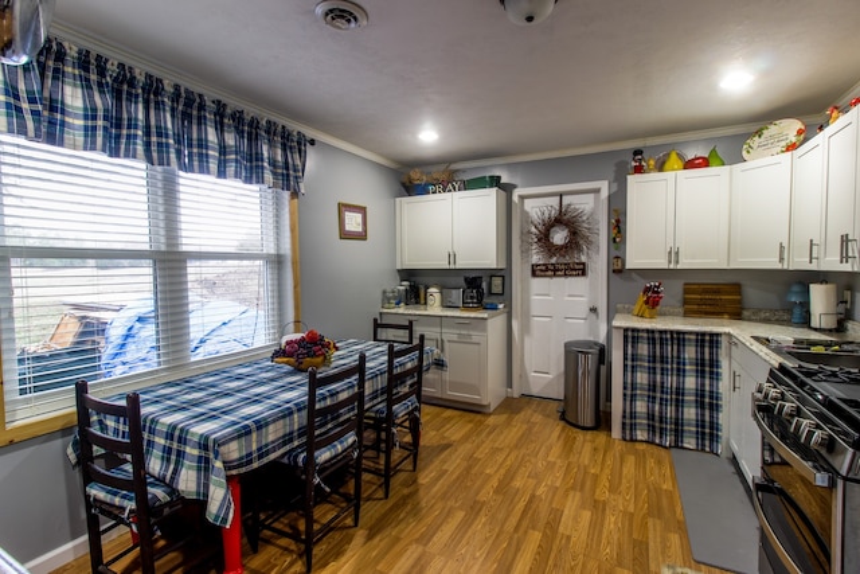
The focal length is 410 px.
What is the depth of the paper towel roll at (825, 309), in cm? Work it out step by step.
Opposite edges: (823, 282), (824, 330)
Real size ≈ 31.1 cm
Apparent size = √((824 − 823)² + (330 − 282)²) = 48 px
Depth = focal length × real size / apparent size = 410 × 31.1 / 48 = 265.6 cm
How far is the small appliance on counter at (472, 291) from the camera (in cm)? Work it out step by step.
Opposite edges: (472, 275), (472, 308)
Real size ≈ 32.8 cm
Apparent size = 308 − 275 = 33 px
Depth = focal length × real size / apparent size = 410 × 32.8 / 33 = 407.5 cm
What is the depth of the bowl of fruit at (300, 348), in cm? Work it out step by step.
Opposite edges: (272, 361), (337, 345)
Real size ≈ 39.1 cm
Apparent size = √((337 − 272)² + (361 − 345)²) = 67 px
Depth = focal length × real size / apparent size = 410 × 39.1 / 67 = 239.3 cm
